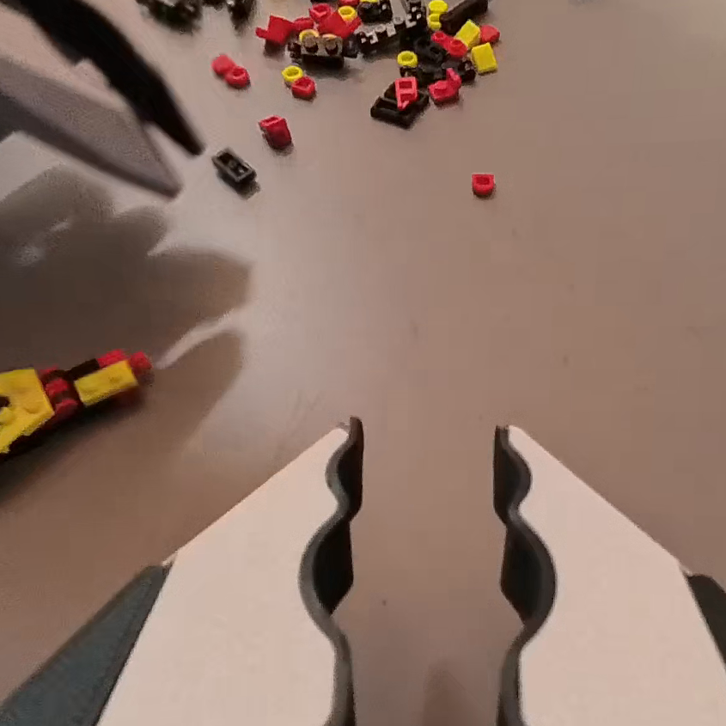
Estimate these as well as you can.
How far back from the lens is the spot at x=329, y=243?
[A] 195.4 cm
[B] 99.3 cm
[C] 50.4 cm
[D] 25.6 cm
[D]
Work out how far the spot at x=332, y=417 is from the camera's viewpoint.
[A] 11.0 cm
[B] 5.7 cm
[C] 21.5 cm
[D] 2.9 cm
[C]
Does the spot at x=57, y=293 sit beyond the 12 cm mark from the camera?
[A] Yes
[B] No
[A]
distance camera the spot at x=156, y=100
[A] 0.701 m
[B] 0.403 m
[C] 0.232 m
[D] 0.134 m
[C]
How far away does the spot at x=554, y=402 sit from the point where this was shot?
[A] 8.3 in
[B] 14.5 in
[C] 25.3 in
[A]
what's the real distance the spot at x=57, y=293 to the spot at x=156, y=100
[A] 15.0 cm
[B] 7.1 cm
[B]
